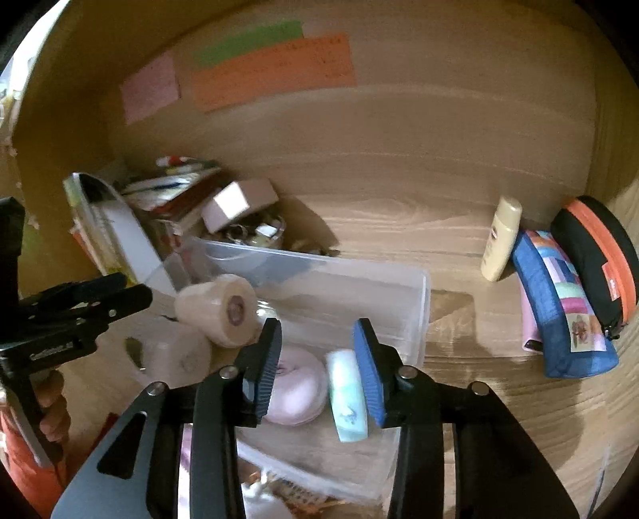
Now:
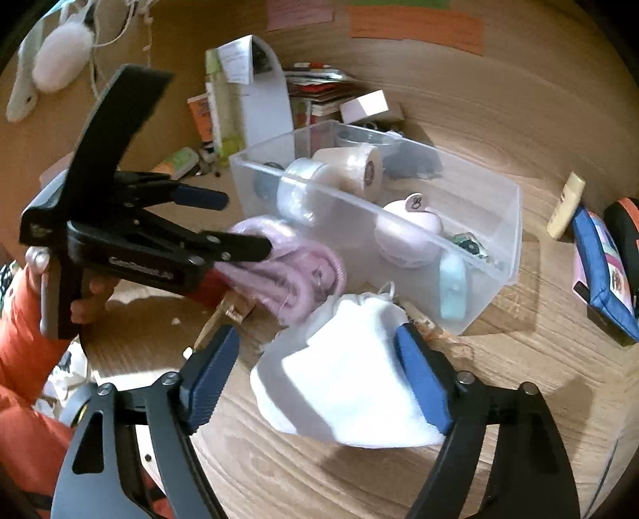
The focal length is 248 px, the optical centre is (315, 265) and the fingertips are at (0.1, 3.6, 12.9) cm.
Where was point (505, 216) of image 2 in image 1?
[410, 318]
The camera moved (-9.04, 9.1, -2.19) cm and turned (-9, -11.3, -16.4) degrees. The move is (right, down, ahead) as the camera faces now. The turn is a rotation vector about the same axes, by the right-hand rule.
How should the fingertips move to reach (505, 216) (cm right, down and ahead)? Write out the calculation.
In image 1: (410, 318)
Lens distortion: too large to triangulate
Estimated depth ≈ 20.2 cm
Right of the camera ≈ 20.2 cm
Down from the camera ≈ -5.2 cm
Offset = (right, down, depth) − fingertips = (20.2, -5.2, 20.2) − (0.1, 3.6, 12.9) = (20.1, -8.8, 7.3) cm
Between the fingers? no
